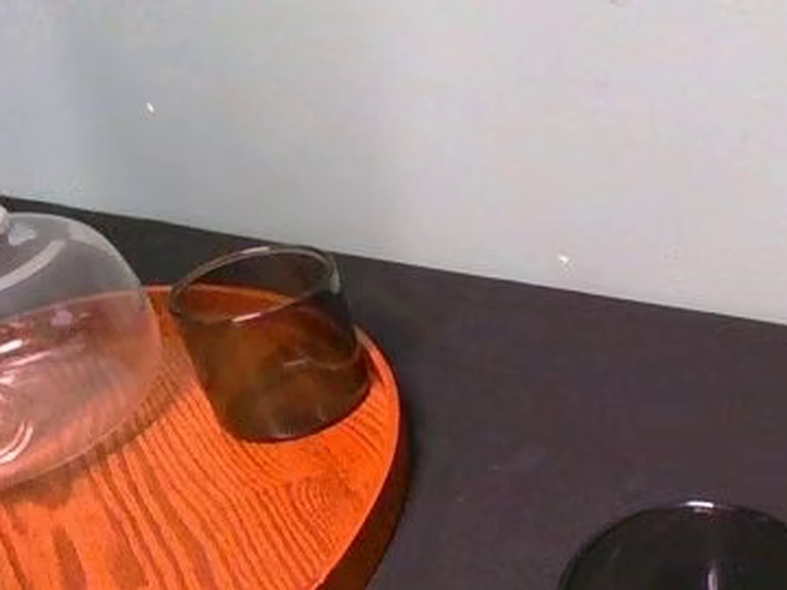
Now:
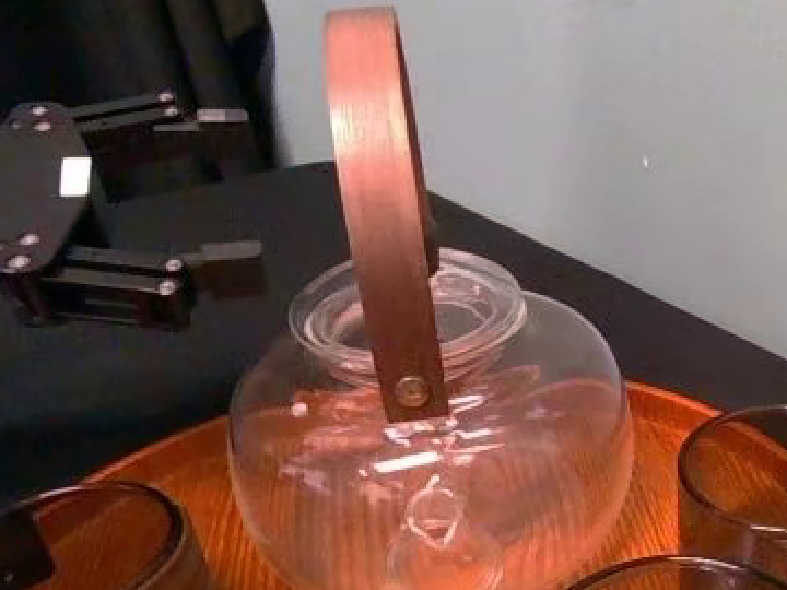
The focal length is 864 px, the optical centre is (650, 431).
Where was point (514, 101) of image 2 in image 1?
[8, 73]
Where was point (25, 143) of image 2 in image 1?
out of view
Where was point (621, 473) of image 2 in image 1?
[144, 337]
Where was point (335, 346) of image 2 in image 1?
out of view
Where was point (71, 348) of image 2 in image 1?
out of view
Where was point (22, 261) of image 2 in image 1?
out of view
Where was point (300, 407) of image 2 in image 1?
out of view
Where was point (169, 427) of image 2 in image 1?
out of view
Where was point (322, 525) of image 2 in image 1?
out of view
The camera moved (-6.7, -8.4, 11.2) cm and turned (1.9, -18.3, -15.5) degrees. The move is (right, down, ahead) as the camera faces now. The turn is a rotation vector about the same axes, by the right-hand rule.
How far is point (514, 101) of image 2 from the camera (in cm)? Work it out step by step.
Same point in image 1: (8, 73)
Lens distortion: too large to triangulate
Depth ≈ 58.4 cm
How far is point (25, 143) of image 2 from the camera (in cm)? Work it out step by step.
Same point in image 1: out of view, so can't triangulate
Depth ≈ 30.0 cm
